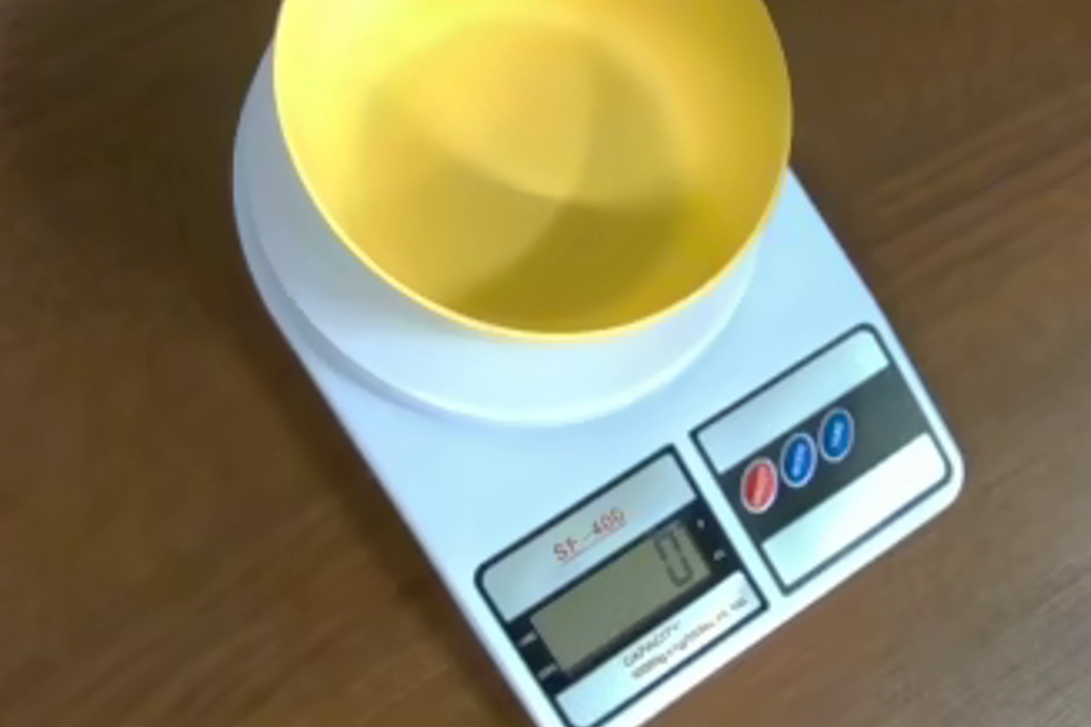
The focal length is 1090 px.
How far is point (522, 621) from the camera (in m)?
0.299
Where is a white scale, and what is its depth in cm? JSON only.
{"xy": [829, 491], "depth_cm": 32.4}
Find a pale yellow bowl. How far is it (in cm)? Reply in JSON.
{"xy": [532, 125], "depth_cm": 29.2}
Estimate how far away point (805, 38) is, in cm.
36.0
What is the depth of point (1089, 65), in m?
0.383
